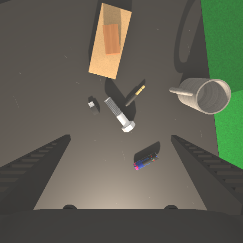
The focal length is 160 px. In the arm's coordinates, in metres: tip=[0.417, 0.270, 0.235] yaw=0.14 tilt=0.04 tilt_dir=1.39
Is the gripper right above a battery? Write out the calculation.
Battery: at (146, 161)
Going straight down, the gripper lands at: (119, 97)
Offset right in the picture ≈ 0.073 m
Offset up in the picture ≈ -0.171 m
Picture right, in the arm's axes = (cos(yaw), sin(yaw)) = (cos(0.14), sin(0.14)) = (0.990, 0.140)
Picture up, in the arm's axes = (-sin(yaw), cos(yaw)) = (-0.140, 0.990)
Move = offset right · picture right + offset up · picture up = 0.073 · (0.990, 0.140) + (-0.171) · (-0.140, 0.990) = (0.096, -0.159) m
Goal = tip + move = (0.417, 0.270) + (0.096, -0.159) = (0.513, 0.111) m
Distance to move = √(0.096² + (-0.159)²) = 0.186 m
Lined up (within 0.02 m)? 0.186 ≥ 0.02, so no
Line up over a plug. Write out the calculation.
Plug: at (134, 96)
Going straight down, the gripper lands at: (119, 97)
Offset right in the picture ≈ 0.037 m
Offset up in the picture ≈ 0.004 m
Picture right, in the arm's axes = (cos(yaw), sin(yaw)) = (cos(0.14), sin(0.14)) = (0.990, 0.140)
Picture up, in the arm's axes = (-sin(yaw), cos(yaw)) = (-0.140, 0.990)
Move = offset right · picture right + offset up · picture up = 0.037 · (0.990, 0.140) + 0.004 · (-0.140, 0.990) = (0.036, 0.009) m
Goal = tip + move = (0.417, 0.270) + (0.036, 0.009) = (0.453, 0.279) m
Distance to move = √(0.036² + 0.009²) = 0.037 m
Lined up before moving (within 0.02 m)? 0.037 ≥ 0.02, so no
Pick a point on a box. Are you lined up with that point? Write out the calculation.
Box: at (98, 55)
Going straight down, the gripper lands at: (119, 97)
Offset right in the picture ≈ -0.048 m
Offset up in the picture ≈ 0.098 m
Picture right, in the arm's axes = (cos(yaw), sin(yaw)) = (cos(0.14), sin(0.14)) = (0.990, 0.140)
Picture up, in the arm's axes = (-sin(yaw), cos(yaw)) = (-0.140, 0.990)
Move = offset right · picture right + offset up · picture up = -0.048 · (0.990, 0.140) + 0.098 · (-0.140, 0.990) = (-0.061, 0.090) m
Goal = tip + move = (0.417, 0.270) + (-0.061, 0.090) = (0.356, 0.360) m
Distance to move = √((-0.061)² + 0.090²) = 0.109 m
Lined up (within 0.02 m)? 0.109 ≥ 0.02, so no
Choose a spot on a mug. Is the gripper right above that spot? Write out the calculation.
Mug: at (207, 96)
Going straight down, the gripper lands at: (119, 97)
Offset right in the picture ≈ 0.211 m
Offset up in the picture ≈ 0.009 m
Picture right, in the arm's axes = (cos(yaw), sin(yaw)) = (cos(0.14), sin(0.14)) = (0.990, 0.140)
Picture up, in the arm's axes = (-sin(yaw), cos(yaw)) = (-0.140, 0.990)
Move = offset right · picture right + offset up · picture up = 0.211 · (0.990, 0.140) + 0.009 · (-0.140, 0.990) = (0.208, 0.038) m
Goal = tip + move = (0.417, 0.270) + (0.208, 0.038) = (0.625, 0.308) m
Distance to move = √(0.208² + 0.038²) = 0.211 m
Lined up (within 0.02 m)? 0.211 ≥ 0.02, so no
